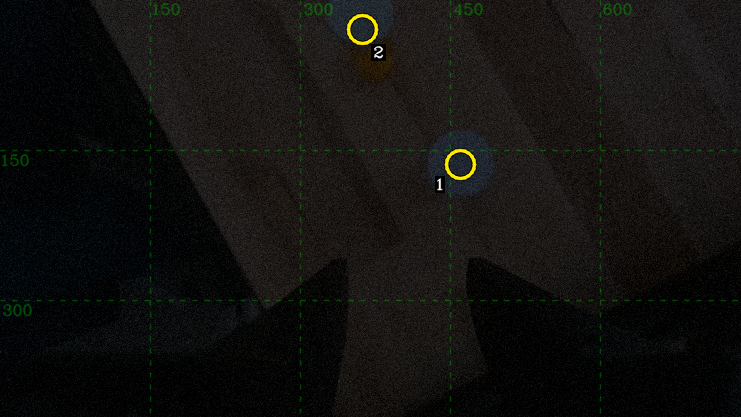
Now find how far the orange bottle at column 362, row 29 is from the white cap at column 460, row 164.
Best guess: 67 mm.

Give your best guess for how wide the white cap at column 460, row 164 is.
25 mm wide.

